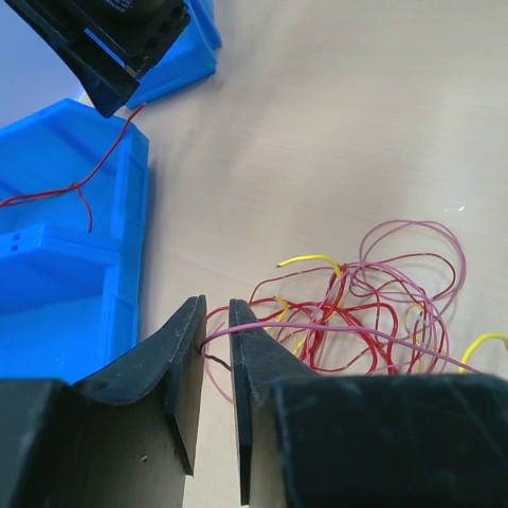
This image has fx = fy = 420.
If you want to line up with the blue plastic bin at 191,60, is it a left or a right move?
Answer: left
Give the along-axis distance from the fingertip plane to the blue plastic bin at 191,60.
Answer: 14.7 in
